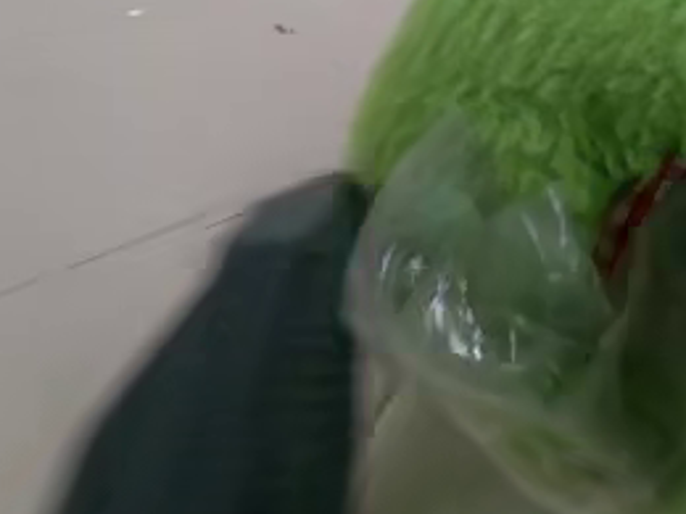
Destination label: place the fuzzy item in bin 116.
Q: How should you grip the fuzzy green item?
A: Close the gripper gently around it, since it looks soft and can squash.
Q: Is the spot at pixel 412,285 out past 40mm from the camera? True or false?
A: true
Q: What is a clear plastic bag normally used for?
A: It is normally used to hold and protect things while keeping them visible.
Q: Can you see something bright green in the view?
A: Yes, you can.
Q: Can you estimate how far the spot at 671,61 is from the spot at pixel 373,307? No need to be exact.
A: 34mm
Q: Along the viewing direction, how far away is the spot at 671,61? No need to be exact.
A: 88mm
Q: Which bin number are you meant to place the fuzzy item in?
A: You are meant to place it in bin 116.
